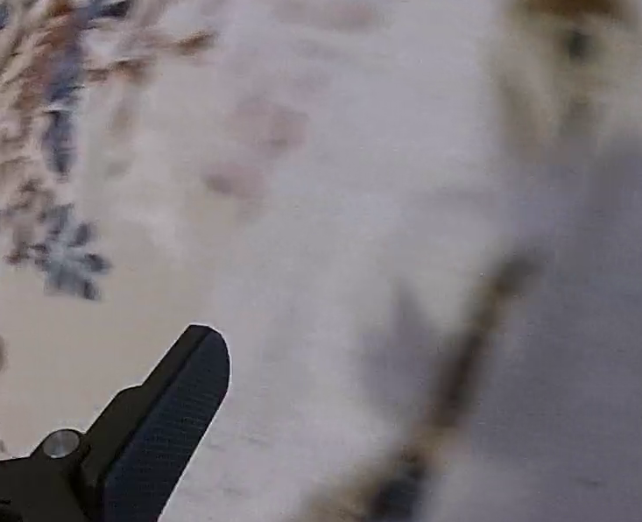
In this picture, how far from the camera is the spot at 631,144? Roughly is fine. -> 17 centimetres
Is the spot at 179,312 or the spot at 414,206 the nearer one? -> the spot at 414,206
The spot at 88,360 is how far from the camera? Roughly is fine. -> 28 centimetres
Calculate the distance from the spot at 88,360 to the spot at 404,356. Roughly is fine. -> 19 centimetres
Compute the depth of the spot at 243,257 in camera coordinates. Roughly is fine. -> 24 centimetres
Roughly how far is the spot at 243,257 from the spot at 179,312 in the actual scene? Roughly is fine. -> 5 centimetres
